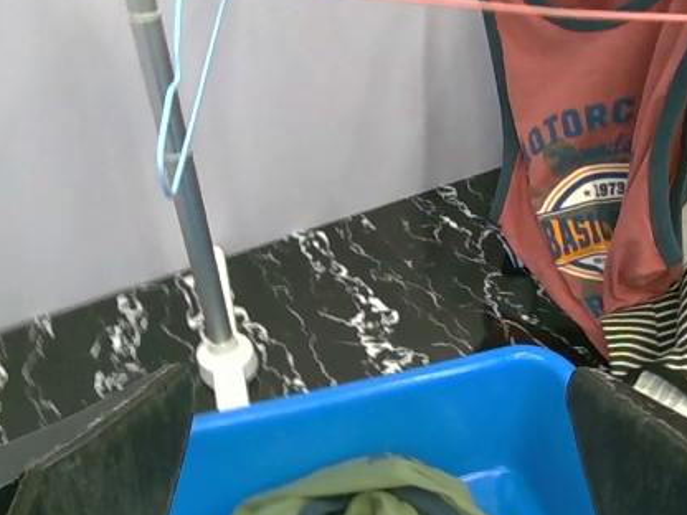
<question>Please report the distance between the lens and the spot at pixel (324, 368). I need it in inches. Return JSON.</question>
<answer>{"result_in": 26.5}</answer>
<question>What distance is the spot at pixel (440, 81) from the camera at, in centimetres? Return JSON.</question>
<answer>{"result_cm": 83.3}</answer>
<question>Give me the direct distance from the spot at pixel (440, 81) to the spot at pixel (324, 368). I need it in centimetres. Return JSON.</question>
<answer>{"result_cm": 40.4}</answer>
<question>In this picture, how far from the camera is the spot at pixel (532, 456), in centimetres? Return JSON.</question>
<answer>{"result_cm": 52.2}</answer>
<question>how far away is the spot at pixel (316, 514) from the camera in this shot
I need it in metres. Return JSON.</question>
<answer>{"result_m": 0.454}</answer>
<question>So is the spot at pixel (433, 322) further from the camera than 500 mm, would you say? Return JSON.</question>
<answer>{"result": true}</answer>
